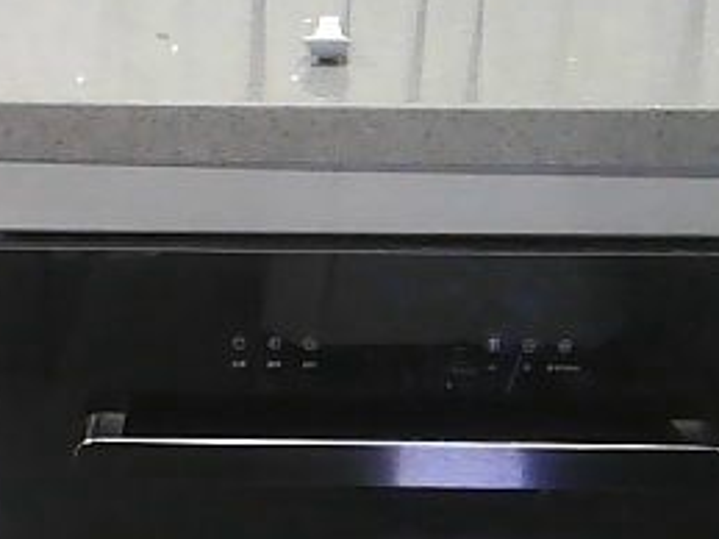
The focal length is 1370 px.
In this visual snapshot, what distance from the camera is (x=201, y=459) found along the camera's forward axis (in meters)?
0.938

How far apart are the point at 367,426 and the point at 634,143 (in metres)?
0.260

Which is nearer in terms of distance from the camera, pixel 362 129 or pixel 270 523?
pixel 362 129

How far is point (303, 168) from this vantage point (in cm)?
91.6

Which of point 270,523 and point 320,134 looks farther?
point 270,523

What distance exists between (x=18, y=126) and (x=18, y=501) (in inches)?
10.78

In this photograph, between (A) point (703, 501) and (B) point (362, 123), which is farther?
(A) point (703, 501)

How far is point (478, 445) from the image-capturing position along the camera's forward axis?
3.103 ft

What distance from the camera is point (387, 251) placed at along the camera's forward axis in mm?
933

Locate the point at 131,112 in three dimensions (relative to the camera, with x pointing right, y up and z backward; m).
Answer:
(-0.149, 0.102, -0.896)

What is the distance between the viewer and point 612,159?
0.924 meters

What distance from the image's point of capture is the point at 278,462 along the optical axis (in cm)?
94.5

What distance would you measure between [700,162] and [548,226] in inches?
4.09

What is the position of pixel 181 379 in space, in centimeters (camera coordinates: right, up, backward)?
(-12.4, -7.7, -95.2)

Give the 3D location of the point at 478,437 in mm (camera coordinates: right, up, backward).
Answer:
(82, -116, -955)

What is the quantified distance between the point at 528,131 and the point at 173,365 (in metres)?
0.286

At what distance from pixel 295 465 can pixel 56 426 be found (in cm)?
17.2

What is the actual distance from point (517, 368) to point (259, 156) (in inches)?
9.20

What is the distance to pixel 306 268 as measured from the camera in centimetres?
93.3

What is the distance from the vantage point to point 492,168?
36.41 inches

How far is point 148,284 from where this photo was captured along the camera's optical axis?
92.8cm
